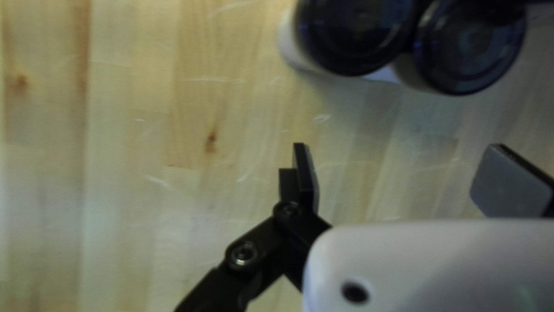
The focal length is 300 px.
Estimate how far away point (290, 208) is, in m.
0.117
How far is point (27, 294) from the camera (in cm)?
25.6
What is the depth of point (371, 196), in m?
0.255
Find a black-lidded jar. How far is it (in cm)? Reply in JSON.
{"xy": [357, 34], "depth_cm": 11.2}
